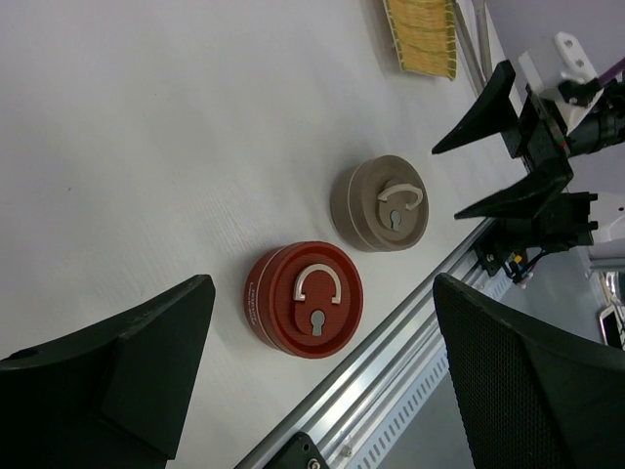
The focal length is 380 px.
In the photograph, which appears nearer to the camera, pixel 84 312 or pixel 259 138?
pixel 84 312

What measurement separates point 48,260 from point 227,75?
0.25 m

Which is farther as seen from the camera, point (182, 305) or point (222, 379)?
point (222, 379)

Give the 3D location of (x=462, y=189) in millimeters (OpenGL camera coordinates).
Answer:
(246, 78, -646)

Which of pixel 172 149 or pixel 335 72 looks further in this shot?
pixel 335 72

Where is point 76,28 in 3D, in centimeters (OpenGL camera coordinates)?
(-21.3, 18.2, -33.4)

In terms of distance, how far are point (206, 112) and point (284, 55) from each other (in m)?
0.14

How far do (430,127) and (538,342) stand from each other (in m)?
0.58

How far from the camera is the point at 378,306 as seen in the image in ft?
1.66

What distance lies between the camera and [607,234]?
0.55m

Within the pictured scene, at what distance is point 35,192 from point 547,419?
1.194 feet

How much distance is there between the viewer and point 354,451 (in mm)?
456

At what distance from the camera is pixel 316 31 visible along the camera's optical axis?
494mm

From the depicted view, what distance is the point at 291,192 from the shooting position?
0.45m

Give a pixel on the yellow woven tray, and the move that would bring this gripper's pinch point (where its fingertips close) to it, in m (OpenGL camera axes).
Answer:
[422,33], offset (0.167, 0.342, -0.457)

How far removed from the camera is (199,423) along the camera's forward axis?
0.36m

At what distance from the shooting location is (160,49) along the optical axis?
14.72 inches

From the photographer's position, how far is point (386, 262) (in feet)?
1.72
